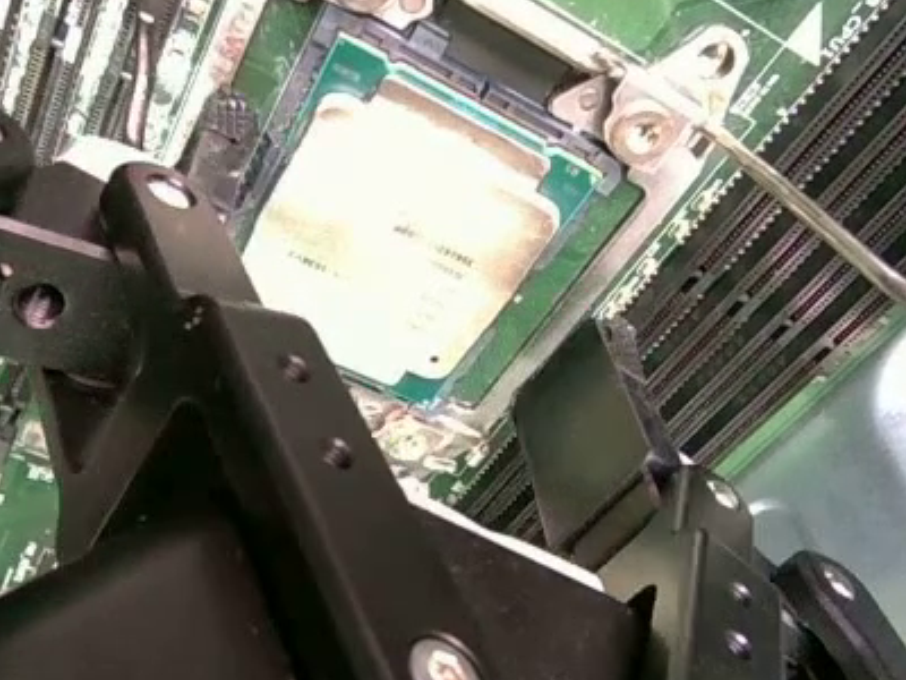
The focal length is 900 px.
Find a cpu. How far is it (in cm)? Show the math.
Pixel: (411, 223)
Edge pixels: (286, 167), (515, 291)
Span in the image = √((515 − 286)² + (291 − 167)²) = 260 px
Actual span ≈ 4.2 cm
Depth = focal length × actual span / span in the image = 900 × 4.2 / 260 = 14.5 cm
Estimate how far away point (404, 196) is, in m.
0.136
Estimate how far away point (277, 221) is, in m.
0.140
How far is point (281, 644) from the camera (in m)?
0.072
